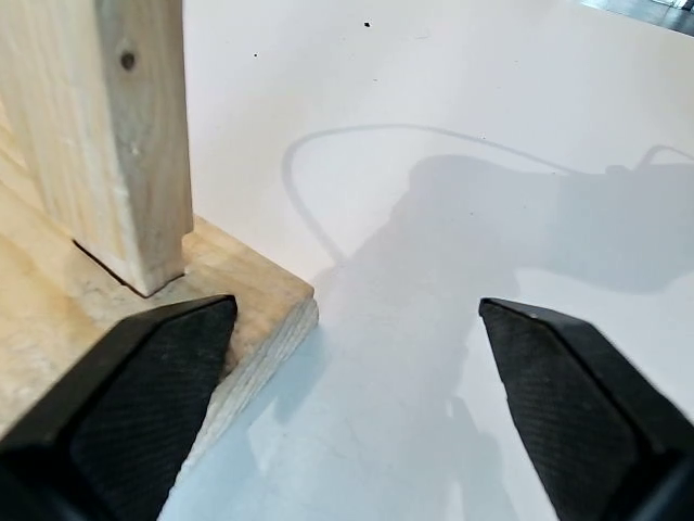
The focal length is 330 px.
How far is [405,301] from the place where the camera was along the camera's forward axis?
0.514 ft

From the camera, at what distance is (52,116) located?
76 millimetres

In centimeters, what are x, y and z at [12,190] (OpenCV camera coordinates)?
(-12.5, -3.4, 11.8)

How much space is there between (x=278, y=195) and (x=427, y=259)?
0.295 ft

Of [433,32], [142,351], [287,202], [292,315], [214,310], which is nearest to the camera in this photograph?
[142,351]

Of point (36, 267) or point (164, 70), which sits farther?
point (36, 267)

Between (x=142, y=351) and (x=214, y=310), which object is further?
(x=214, y=310)

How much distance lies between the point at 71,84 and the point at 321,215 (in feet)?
0.391

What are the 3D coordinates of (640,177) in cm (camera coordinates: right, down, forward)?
(19.3, -7.2, 22.1)

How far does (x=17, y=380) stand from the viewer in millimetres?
80

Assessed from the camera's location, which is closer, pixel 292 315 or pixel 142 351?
pixel 142 351

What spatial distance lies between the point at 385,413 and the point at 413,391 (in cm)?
1.5

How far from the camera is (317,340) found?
0.140 metres

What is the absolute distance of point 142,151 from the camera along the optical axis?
0.076m

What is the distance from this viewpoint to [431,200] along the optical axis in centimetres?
19.3

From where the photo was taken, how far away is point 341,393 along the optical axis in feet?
0.425

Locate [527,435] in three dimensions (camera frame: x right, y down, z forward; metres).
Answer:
(0.040, 0.035, 0.076)

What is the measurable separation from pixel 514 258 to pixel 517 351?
0.366 feet

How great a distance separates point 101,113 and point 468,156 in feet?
0.662

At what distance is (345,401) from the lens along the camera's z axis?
0.128 meters

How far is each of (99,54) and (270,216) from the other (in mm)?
115

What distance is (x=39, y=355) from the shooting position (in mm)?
88

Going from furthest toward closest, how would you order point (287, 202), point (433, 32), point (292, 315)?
point (433, 32) > point (287, 202) > point (292, 315)
